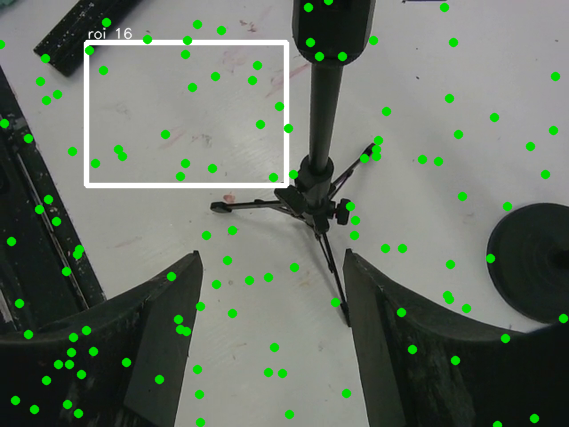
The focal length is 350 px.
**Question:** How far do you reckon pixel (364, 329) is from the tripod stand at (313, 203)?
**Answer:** roughly 123 mm

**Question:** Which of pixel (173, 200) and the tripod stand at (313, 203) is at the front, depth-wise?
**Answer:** The tripod stand at (313, 203), by the look of it.

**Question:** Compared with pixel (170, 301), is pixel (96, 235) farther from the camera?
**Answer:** yes

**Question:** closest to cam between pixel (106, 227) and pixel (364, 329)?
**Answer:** That's pixel (364, 329).

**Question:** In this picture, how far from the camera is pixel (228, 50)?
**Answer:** The camera is 409 mm from pixel (228, 50).

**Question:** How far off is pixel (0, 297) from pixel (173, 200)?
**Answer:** Close to 202 mm.

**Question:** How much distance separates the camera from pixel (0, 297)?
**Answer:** Approximately 355 mm.

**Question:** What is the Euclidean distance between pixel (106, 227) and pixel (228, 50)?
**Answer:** 245 mm or so.

